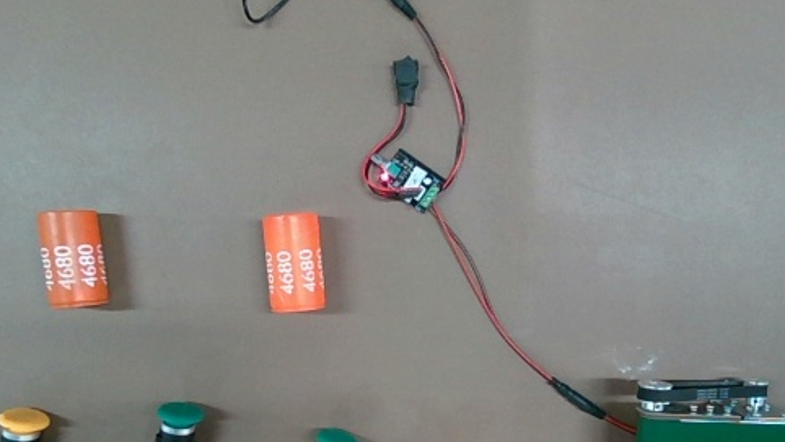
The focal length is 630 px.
Input: If the photo were read like a map with north at the top, which of the orange cylinder at (70, 232) or the green button at (179, 415) would be further north?
Options: the orange cylinder | the green button
Output: the orange cylinder
Input: Of the two upright gridlines in a rule-of-thirds overlay, which one, right or left, is more distant from the orange cylinder at (70, 232)?
Options: left | right
Output: right
Input: In pixel coordinates with the origin at the top-left and y increasing downward, which has the smaller y value: the orange cylinder at (70, 232) or the green button at (179, 415)?
Options: the orange cylinder | the green button
Output: the orange cylinder
Input: Which side of the photo is the orange cylinder at (70, 232) on, right or left?
Options: left | right
Output: left
Input: Which side border of the image, left or right, has more space between it and the green button at (179, 415)?
Options: right | left
Output: right
